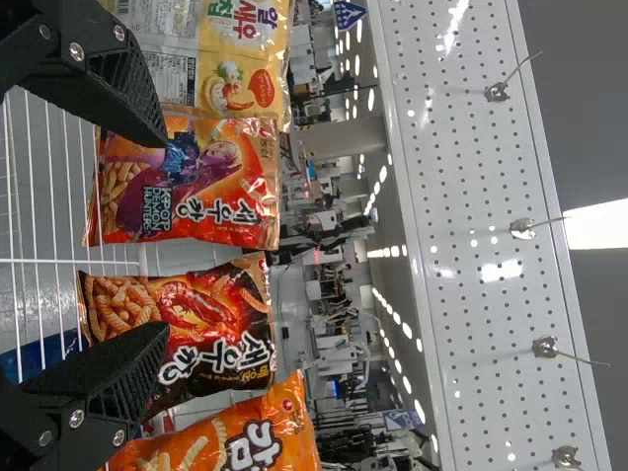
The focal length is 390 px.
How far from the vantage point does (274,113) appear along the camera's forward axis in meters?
0.50

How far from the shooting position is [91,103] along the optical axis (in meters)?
0.12

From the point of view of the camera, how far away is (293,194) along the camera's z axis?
657.1cm

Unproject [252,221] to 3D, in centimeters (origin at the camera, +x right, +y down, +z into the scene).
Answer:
(-7.3, -1.6, 46.1)

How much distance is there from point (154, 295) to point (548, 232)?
1.484 ft

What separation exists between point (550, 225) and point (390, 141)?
0.22 m

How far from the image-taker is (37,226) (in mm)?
350

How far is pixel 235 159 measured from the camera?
0.46 meters

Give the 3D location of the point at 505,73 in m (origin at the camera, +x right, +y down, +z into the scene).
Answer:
(0.238, -0.203, 0.478)

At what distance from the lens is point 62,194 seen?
386 mm

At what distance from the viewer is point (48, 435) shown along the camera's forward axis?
96mm

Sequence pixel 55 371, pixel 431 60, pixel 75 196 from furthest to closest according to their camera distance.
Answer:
pixel 431 60, pixel 75 196, pixel 55 371

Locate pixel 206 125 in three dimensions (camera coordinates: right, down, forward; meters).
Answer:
(-0.127, -0.130, 0.460)

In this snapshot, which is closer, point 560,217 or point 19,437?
point 19,437

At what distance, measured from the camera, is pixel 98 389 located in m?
0.12

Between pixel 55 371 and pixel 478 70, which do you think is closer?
pixel 55 371

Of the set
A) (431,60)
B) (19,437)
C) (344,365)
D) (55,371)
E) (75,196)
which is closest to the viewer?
(19,437)

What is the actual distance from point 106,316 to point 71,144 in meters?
0.18

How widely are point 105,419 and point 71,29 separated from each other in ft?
0.36

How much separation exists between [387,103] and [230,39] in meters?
0.21

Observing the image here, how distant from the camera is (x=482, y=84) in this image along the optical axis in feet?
1.57

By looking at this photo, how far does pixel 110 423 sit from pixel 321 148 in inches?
265.95
